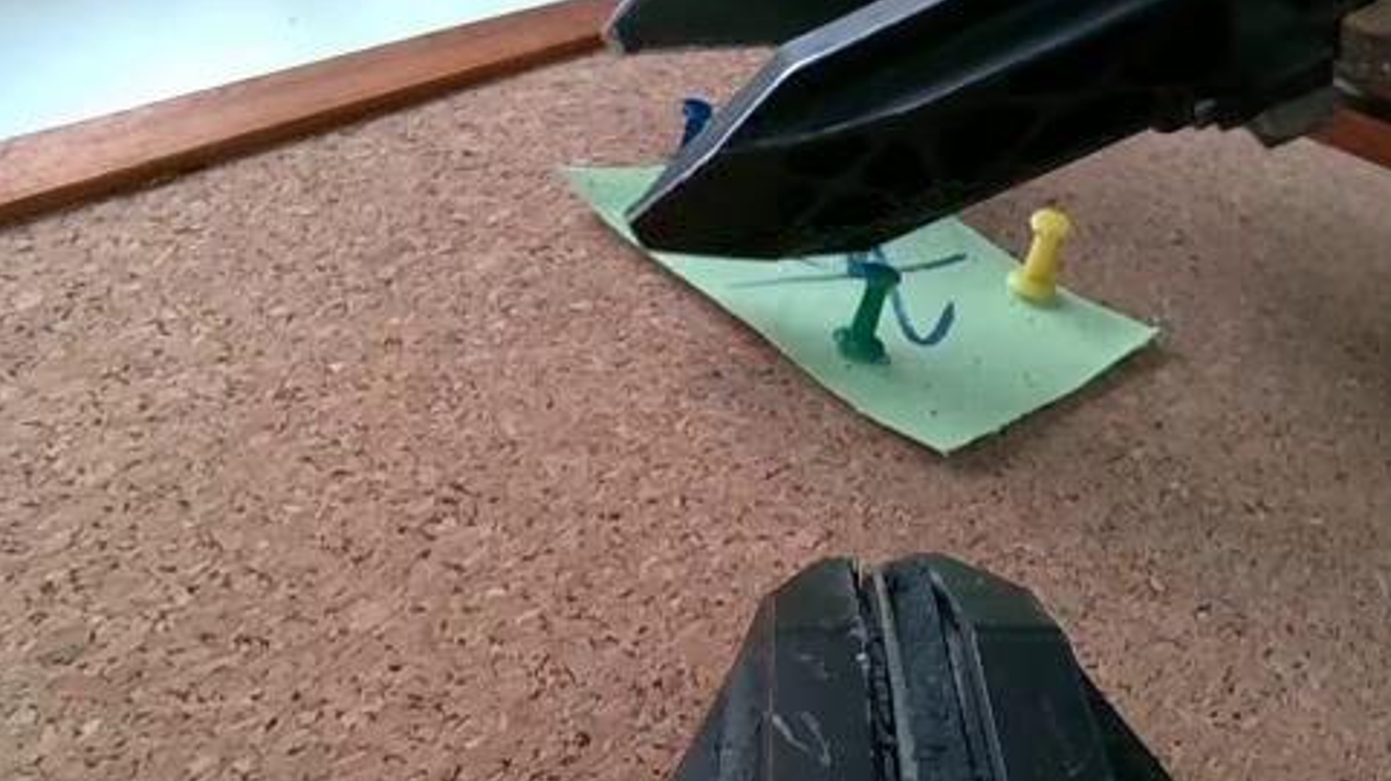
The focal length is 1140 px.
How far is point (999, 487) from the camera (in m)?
0.14
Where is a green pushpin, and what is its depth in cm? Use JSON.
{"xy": [857, 342], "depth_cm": 15.9}
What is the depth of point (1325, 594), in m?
0.14
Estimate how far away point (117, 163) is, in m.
0.17
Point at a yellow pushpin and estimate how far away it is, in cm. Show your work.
Position in the image: (1030, 279)
Endpoints: (1025, 300), (1061, 211)
Span in the image = √((1061 − 1025)² + (300 − 211)²) = 96 px
True span ≈ 1.4 cm
Distance = focal length × true span ÷ span in the image = 1140 × 1.4 ÷ 96 = 16.6 cm
